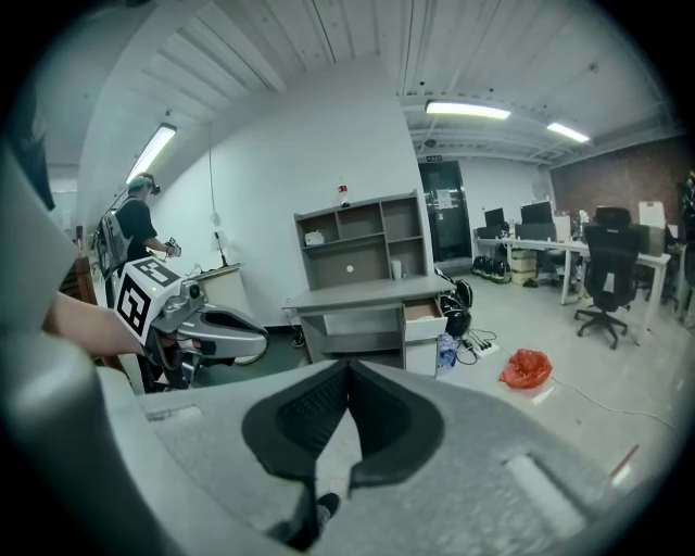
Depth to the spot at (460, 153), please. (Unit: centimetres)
270.6 cm
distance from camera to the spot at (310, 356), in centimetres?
114.9 cm
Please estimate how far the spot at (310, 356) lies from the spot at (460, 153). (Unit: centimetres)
464.8 cm
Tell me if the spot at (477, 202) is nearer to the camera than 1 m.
no
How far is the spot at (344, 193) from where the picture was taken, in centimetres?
108.6 cm
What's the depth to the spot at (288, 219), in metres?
1.262 m
